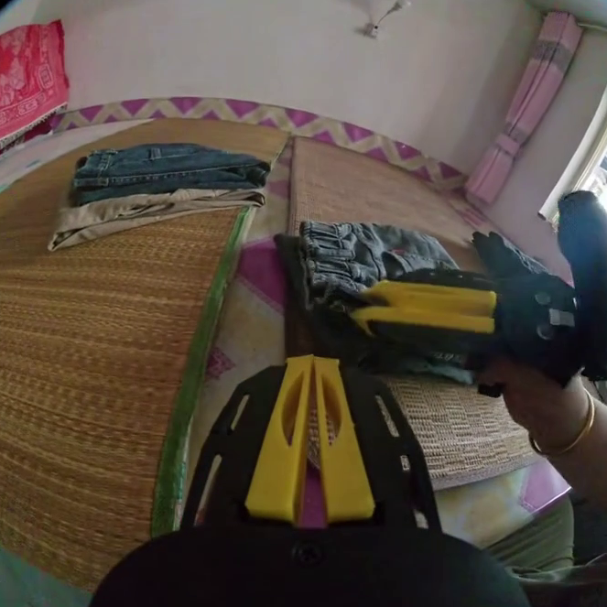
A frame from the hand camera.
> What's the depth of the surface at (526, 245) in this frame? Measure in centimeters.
141.3 centimeters.
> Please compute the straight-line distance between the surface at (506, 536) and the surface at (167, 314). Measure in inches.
21.1 inches.
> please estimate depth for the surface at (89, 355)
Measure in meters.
0.226 meters.
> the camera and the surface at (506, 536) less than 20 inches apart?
Yes.
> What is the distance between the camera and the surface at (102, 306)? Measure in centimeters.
27.7 centimeters.
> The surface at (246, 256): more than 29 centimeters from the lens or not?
Yes.
